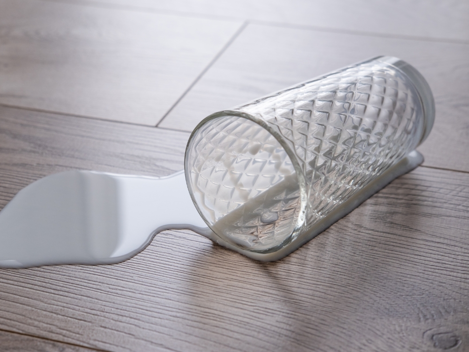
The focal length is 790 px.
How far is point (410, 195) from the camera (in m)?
0.475
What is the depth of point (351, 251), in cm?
43.4
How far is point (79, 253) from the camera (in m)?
0.433
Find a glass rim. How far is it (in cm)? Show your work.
Location: (284, 147)
Edges: (207, 116), (302, 226)
Apparent size = sqrt((302 - 207)^2 + (226 - 116)^2) = 145 px
True size: about 7.2 cm
Depth = focal length * true size / apparent size = 790 * 7.2 / 145 = 39.2 cm
